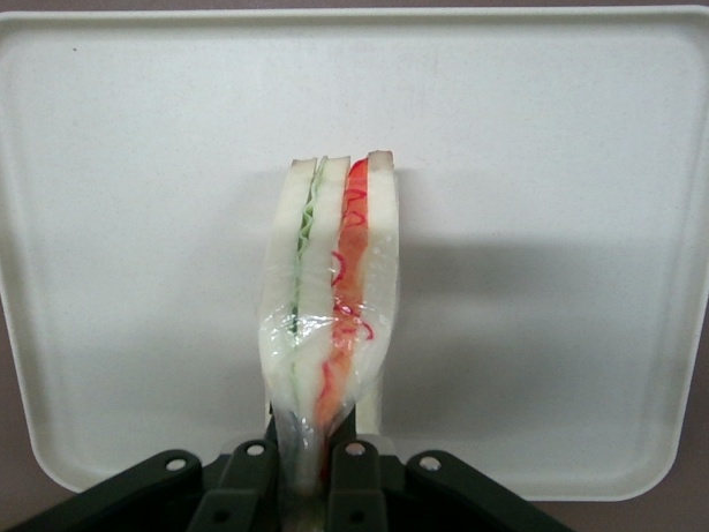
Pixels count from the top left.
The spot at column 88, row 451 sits 0.273 m from the camera.
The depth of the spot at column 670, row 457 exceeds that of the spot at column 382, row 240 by 0.096 m.
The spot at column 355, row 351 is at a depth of 0.144 m.
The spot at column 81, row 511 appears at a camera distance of 0.092 m.
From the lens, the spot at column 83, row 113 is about 0.227 m away.
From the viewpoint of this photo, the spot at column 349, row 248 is 0.164 m away.
